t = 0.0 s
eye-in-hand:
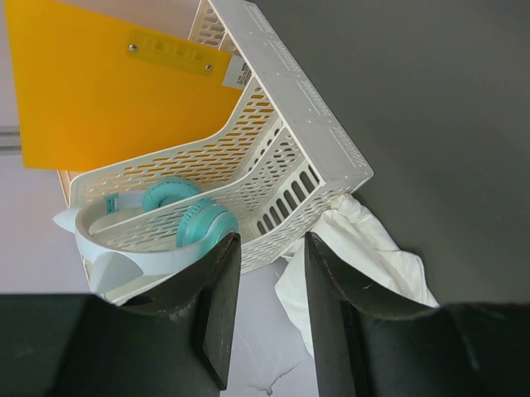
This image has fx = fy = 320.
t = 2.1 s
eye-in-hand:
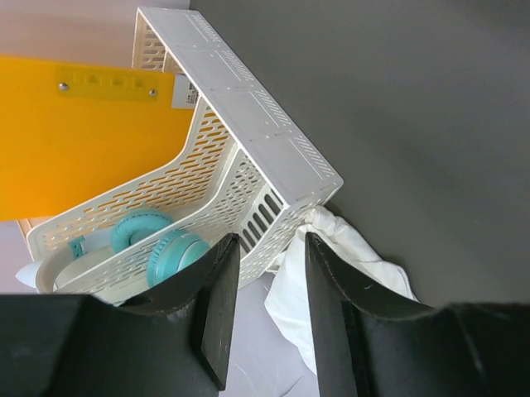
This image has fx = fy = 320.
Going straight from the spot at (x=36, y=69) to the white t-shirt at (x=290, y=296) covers 38.4 cm.
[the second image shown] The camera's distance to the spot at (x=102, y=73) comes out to 32.9 cm.
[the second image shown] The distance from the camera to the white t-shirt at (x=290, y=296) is 44.3 cm.
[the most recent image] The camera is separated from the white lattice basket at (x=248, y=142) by 33.2 cm.
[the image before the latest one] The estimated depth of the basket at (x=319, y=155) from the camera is 34.6 cm.
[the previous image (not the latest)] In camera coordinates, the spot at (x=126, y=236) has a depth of 40.8 cm.
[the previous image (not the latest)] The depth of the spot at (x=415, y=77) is 32.4 cm.
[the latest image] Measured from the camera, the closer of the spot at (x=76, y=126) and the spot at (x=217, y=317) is the spot at (x=217, y=317).
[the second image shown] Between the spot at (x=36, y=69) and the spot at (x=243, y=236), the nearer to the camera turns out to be the spot at (x=36, y=69).
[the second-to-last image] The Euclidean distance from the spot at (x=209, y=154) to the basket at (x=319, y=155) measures 20.2 cm.
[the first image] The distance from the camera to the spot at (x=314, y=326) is 10.7 cm.
